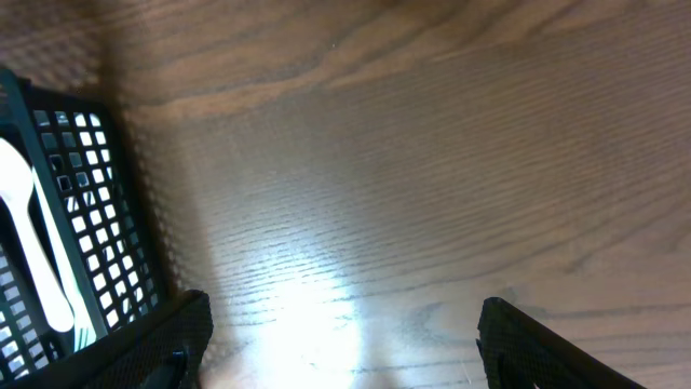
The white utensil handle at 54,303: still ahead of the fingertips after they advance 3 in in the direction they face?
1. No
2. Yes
2.
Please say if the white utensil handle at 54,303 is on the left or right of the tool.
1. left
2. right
1.
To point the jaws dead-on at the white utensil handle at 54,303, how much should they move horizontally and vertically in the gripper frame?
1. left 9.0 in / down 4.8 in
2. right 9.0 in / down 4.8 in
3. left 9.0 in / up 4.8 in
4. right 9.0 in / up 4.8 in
1.
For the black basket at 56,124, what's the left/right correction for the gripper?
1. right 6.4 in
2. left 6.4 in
2.
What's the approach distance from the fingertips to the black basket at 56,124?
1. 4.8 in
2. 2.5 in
1.
